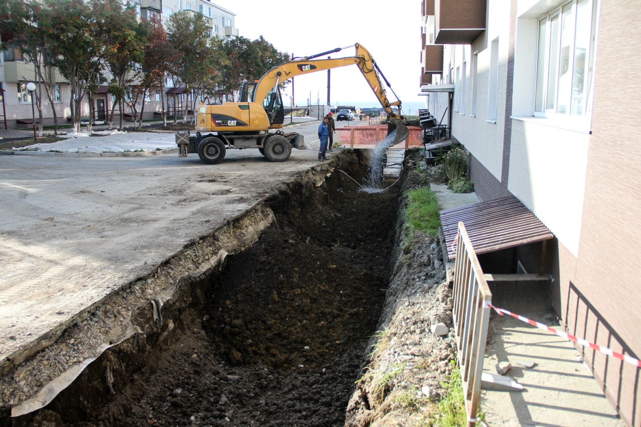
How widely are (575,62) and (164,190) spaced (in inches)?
364

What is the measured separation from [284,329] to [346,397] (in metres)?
1.69

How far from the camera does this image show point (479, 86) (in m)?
10.3

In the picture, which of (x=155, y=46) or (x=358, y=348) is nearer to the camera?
(x=358, y=348)

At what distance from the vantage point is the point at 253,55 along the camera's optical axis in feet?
138

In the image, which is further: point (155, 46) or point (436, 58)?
point (155, 46)

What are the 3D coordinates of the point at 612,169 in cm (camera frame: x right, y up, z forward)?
(209, 31, 356)

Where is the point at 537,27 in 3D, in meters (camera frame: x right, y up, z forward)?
(2.84, 2.44, 6.52)

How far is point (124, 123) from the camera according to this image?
38.5 m

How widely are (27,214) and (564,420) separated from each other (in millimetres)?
9328

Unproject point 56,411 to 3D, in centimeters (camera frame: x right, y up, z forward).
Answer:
(-223, -167, 421)

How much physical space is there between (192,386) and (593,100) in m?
4.76

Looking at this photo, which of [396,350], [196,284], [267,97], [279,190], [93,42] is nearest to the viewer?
[396,350]

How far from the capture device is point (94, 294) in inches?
214

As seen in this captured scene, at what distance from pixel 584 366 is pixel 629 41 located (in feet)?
8.12

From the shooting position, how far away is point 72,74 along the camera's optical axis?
78.9 ft

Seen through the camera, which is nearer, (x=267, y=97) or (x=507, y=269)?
(x=507, y=269)

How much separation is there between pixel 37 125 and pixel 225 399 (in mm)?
33983

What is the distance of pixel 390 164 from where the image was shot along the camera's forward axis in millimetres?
19641

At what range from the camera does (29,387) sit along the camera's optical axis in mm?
4102

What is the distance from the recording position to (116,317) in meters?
5.29

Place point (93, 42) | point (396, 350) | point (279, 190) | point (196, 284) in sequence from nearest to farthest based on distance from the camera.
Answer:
point (396, 350) → point (196, 284) → point (279, 190) → point (93, 42)

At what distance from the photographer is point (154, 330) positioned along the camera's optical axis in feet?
18.5
